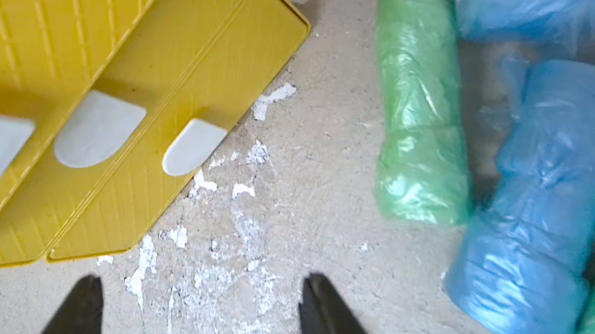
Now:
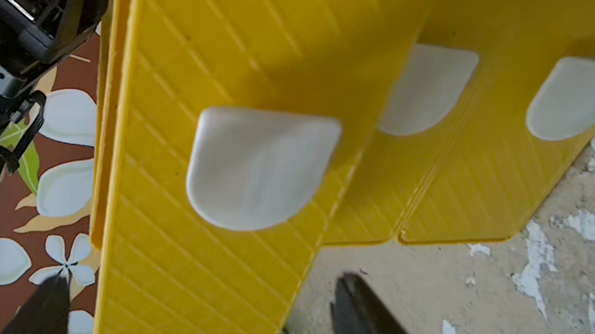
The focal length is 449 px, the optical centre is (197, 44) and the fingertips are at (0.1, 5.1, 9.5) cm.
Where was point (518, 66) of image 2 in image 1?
[166, 121]
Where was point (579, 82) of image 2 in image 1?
[198, 136]
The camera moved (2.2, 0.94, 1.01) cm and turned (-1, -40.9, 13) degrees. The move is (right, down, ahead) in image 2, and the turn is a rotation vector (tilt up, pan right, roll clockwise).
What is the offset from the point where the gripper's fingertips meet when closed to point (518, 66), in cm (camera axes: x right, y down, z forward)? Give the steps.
Same point in image 1: (166, 121)
Lens distortion: small
With the camera's turn undone = (166, 121) rotated by (1, 40.9, -13) degrees = (556, 94)
Parallax in x = 556 - 518 = 38 px
Pixels from centre = 556 - 197 = 359 px
Depth = (focal length * move right - pixels from centre * move ahead) / parallax = (449 * 2.2 - 359 * 1.01) / 38 = (987.8 - 362.59) / 38 = 625.21 / 38 = 16.5 cm
Right of the camera = (x - centre x) * depth / focal length = (518 - 197) * 16.5 / 449 = 11.8 cm
Down from the camera = (y - centre y) * depth / focal length = (66 - 44) * 16.5 / 449 = 0.8 cm
Offset = (right, down, depth) - fingertips = (11.8, 0.8, 16.5) - (0.1, 5.1, 9.5) = (11.7, -4.3, 7.0) cm
Between the fingers? no
